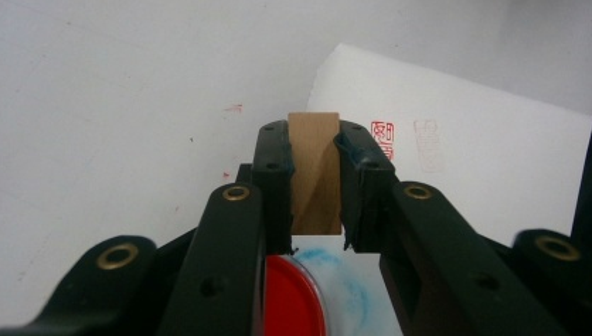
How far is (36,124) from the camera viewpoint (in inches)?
7.81

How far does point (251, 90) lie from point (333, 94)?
52 mm

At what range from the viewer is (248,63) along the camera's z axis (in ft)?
0.658

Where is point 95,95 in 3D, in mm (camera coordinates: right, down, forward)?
(-133, -48, 202)

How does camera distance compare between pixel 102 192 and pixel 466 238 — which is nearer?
pixel 466 238

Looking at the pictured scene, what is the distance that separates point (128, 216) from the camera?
0.579 ft

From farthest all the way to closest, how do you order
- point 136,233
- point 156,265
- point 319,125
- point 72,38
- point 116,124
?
point 72,38 > point 116,124 > point 136,233 > point 319,125 > point 156,265

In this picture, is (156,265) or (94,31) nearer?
(156,265)

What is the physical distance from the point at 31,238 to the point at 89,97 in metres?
0.093

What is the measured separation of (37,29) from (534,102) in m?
0.337

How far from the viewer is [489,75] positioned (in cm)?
18.6

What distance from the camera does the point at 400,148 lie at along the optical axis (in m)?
0.177

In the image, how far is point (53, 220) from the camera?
0.586 ft

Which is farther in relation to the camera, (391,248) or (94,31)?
(94,31)

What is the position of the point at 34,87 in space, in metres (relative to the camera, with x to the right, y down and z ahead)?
(-0.178, -0.055, 0.207)

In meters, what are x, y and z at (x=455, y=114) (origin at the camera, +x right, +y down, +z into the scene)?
(0.094, -0.032, 0.181)

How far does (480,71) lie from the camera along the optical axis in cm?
18.7

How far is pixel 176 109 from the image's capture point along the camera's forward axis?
19.4 cm

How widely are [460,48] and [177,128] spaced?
0.184 meters

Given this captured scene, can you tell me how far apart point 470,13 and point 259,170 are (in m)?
0.200

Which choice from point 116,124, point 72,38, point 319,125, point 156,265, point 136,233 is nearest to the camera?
point 156,265

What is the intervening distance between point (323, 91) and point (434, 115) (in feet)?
0.220

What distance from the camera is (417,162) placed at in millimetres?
174
